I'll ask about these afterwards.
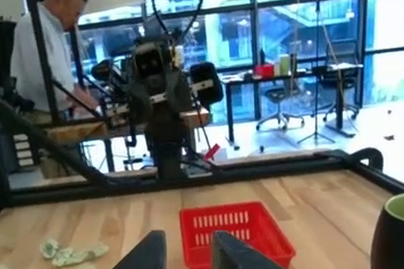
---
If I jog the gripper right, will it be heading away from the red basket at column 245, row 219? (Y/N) N
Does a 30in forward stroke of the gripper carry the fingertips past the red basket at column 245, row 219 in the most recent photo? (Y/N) Y
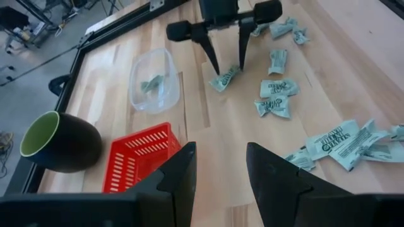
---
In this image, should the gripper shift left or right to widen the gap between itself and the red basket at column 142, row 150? Right
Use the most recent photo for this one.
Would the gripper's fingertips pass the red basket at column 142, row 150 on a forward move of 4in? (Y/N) N
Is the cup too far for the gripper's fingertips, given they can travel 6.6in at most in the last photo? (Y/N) Y
